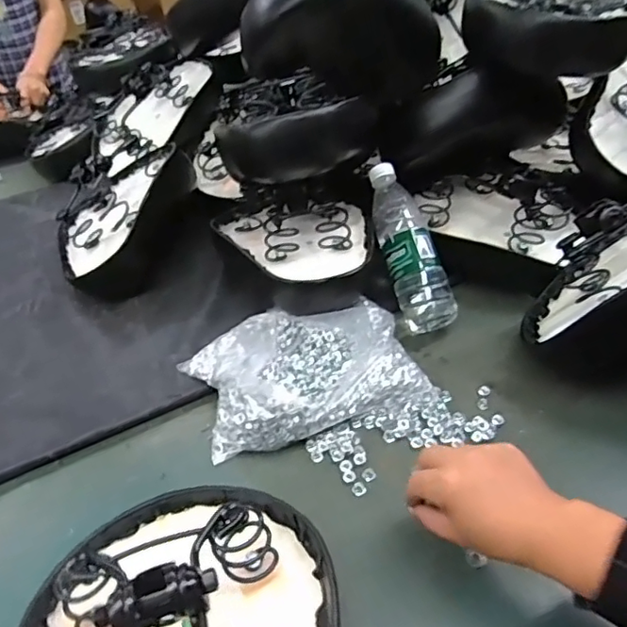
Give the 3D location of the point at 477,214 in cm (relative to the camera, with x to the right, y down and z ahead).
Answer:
(23.2, -14.0, 79.4)

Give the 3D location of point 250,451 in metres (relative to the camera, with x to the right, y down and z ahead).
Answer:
(-0.065, 0.141, 0.575)

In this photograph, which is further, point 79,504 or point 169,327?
point 169,327

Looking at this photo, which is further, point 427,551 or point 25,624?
point 427,551

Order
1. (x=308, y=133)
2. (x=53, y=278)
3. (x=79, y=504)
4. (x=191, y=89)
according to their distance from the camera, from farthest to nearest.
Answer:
(x=191, y=89), (x=53, y=278), (x=308, y=133), (x=79, y=504)

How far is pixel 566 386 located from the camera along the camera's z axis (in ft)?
1.996

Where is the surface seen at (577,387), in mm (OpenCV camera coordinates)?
(285, 79, 605)

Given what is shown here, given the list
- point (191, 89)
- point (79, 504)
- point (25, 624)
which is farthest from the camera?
point (191, 89)

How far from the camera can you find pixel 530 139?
34.36 inches

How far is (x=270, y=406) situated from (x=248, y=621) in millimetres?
203

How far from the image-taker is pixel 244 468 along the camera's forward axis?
568mm

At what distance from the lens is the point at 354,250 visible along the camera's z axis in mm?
710

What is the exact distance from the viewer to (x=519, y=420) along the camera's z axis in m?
0.582

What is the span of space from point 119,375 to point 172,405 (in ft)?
0.265

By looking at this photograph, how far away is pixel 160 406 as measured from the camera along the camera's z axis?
0.625 m

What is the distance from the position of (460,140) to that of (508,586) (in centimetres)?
58.9

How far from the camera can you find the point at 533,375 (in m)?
0.619

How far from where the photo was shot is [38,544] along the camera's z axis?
517 millimetres

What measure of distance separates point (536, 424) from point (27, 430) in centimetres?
54.2

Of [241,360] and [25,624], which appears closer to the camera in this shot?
[25,624]

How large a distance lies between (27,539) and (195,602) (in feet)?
0.878

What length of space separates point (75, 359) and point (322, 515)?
362mm

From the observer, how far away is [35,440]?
0.595 m
